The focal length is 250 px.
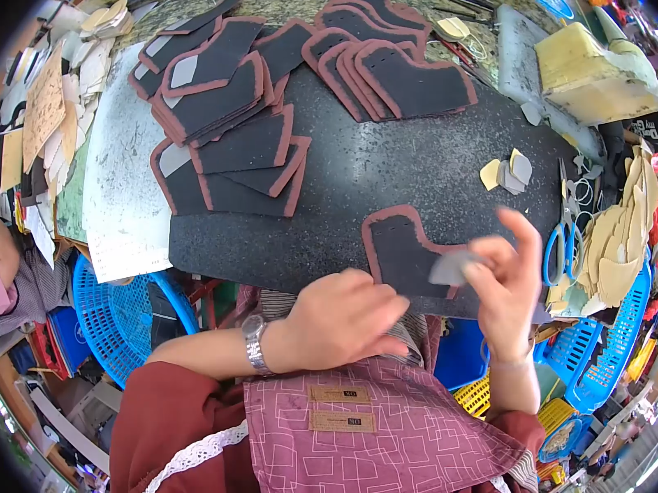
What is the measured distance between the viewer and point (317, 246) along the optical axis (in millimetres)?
262

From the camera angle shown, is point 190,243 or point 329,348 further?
point 190,243

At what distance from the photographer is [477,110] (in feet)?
0.755

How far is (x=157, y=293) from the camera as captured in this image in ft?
1.630

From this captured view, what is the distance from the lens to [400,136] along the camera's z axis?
9.46 inches

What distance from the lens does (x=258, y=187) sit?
0.230m

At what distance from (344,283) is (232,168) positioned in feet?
0.507

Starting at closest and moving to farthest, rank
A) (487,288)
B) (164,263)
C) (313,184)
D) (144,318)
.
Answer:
(487,288) → (313,184) → (164,263) → (144,318)

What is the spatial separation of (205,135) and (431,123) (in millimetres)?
238

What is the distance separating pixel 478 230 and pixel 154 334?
708 mm

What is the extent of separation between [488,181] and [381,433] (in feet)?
0.948

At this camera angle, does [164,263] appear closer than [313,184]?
No

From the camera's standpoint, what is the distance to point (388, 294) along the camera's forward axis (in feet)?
0.644

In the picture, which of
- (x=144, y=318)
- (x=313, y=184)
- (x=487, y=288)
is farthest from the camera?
(x=144, y=318)

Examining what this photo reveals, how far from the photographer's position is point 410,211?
0.829 feet

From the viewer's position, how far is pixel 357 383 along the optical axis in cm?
21.7

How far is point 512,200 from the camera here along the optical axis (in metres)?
0.253

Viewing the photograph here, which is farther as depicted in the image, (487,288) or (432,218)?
(432,218)

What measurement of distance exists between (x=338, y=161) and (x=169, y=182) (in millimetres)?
186

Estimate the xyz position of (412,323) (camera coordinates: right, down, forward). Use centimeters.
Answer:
(13.8, 12.7, 39.0)

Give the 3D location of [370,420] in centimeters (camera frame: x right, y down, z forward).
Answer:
(3.4, 15.2, 18.1)

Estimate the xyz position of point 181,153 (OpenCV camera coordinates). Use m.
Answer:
(-0.157, -0.099, 0.222)

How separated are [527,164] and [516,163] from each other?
2.4 cm
